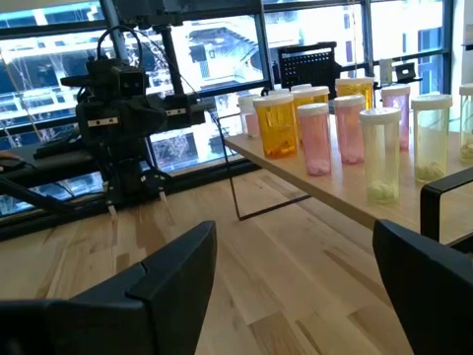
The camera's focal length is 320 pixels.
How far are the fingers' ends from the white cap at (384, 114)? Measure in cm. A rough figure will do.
Roughly 12 centimetres

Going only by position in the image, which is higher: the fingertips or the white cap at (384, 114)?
The white cap at (384, 114)

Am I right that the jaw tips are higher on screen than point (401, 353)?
Yes

